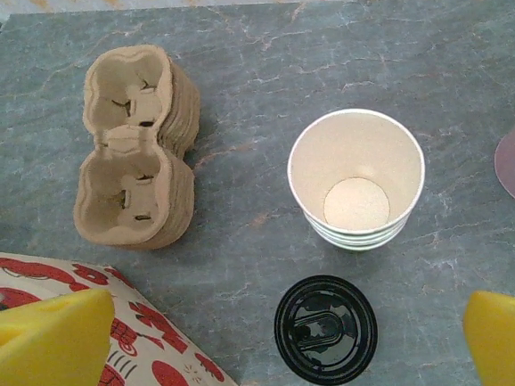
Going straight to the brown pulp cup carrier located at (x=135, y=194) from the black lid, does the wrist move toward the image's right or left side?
Left
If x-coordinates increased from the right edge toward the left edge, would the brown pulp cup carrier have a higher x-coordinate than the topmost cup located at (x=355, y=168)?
Yes
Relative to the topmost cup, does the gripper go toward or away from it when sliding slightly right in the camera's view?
Toward
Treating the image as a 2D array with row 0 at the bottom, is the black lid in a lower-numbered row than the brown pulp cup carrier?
Yes
